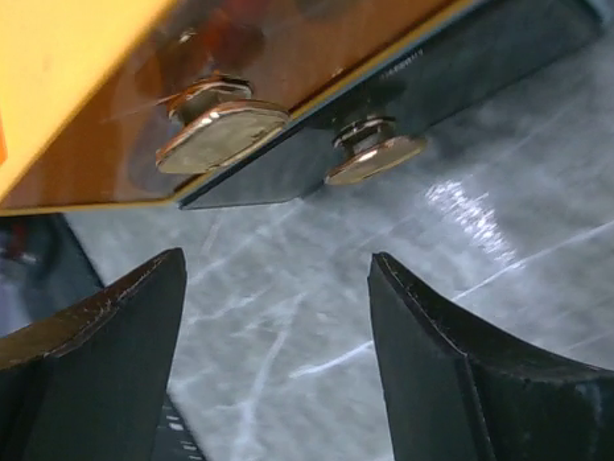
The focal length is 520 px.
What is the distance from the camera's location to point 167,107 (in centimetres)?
13.4

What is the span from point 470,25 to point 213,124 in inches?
2.82

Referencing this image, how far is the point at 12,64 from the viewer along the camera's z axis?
0.502 ft

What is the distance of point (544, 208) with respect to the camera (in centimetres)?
19.3

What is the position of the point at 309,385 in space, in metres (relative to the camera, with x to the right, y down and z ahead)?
(0.001, 0.081, 0.280)

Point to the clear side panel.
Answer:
[322, 1]

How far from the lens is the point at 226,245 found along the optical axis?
12.46 inches

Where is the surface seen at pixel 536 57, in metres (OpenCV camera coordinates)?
(0.077, -0.058, 0.172)

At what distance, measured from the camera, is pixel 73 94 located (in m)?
0.121

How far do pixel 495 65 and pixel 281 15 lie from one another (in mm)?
87

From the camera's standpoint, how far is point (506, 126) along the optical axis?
0.200m

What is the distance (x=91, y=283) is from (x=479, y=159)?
0.344 meters

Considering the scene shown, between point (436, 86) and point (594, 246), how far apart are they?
80 mm

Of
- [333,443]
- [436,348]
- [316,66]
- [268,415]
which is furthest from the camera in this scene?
[268,415]

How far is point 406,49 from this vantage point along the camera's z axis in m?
0.142

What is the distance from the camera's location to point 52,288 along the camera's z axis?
47.9 centimetres

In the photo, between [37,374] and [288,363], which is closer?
[37,374]

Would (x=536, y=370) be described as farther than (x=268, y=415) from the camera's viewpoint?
No
